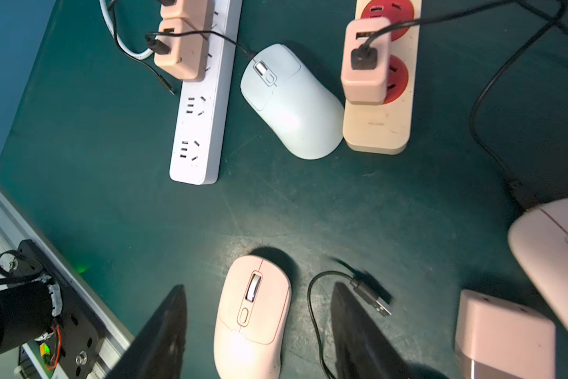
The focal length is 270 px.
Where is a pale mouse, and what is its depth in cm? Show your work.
Pixel: (254, 304)
Endpoints: (216, 322), (282, 331)
Size in the image = √((282 - 216)² + (331 - 322)²) = 67 px
True size ≈ 5.6 cm
Depth = focal length · true size / size in the image = 270 · 5.6 / 67 = 22.6 cm
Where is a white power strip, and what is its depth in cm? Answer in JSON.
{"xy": [195, 159], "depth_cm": 26.5}
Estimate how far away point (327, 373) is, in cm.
21.6
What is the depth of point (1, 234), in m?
0.431
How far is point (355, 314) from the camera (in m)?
0.083
